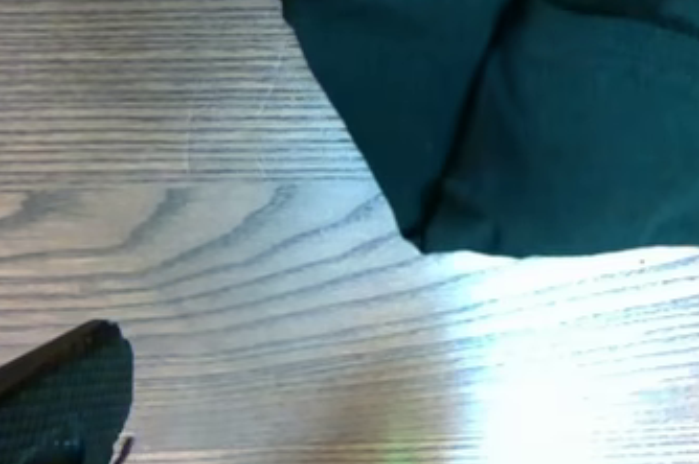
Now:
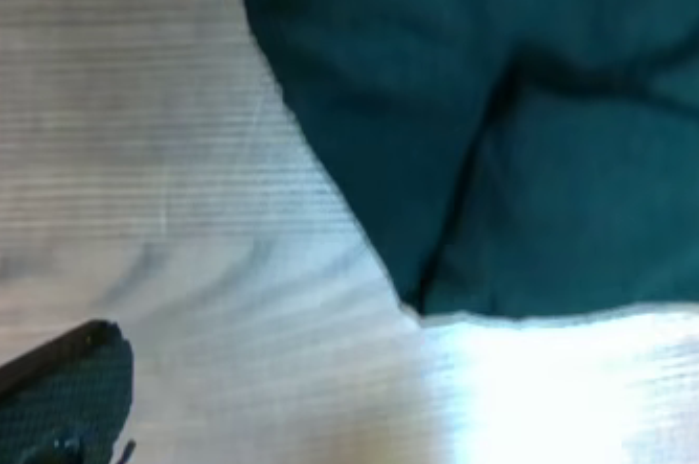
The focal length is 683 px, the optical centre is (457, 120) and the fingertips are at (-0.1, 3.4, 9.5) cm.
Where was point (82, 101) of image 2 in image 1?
[105, 41]
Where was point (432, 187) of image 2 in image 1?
[435, 112]
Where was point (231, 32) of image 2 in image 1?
out of view
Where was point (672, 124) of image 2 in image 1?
[685, 48]
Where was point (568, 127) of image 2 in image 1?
[577, 49]
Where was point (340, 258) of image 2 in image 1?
[361, 206]
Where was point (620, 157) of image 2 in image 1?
[629, 83]
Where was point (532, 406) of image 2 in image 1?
[541, 347]
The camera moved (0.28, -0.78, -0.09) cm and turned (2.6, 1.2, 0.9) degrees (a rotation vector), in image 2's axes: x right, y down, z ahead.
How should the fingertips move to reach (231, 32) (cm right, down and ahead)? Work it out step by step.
Match in image 1: out of view, so can't triangulate
Estimated depth: about 15.9 cm
Right of the camera = (x - centre x) * depth / focal length = (231 - 457) * 15.9 / 683 = -5.3 cm
Down from the camera = (y - centre y) * depth / focal length = (32 - 120) * 15.9 / 683 = -2.0 cm
Offset = (right, down, depth) - fingertips = (-5.3, -2.0, 15.9) - (-0.1, 3.4, 9.5) = (-5.2, -5.4, 6.4) cm
If I closed now, would that point be between the fingertips? no
